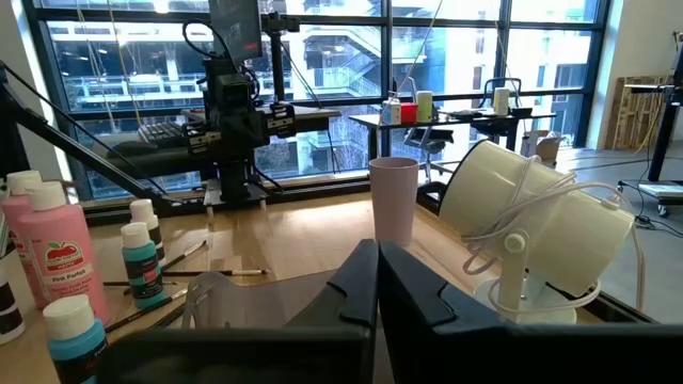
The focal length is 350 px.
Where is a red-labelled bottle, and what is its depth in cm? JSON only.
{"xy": [53, 227], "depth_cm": 32.9}
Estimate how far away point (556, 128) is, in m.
4.748
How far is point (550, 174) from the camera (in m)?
0.324
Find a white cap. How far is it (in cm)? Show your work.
Location: (67, 314)
Edges: (62, 298), (75, 336)
Span in pixels = √((75 − 62)² + (336 − 298)²) = 40 px
True span ≈ 3.1 cm
Distance from the camera = focal length × true span ÷ span in pixels = 350 × 3.1 ÷ 40 = 27.1 cm
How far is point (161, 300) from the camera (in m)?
0.417
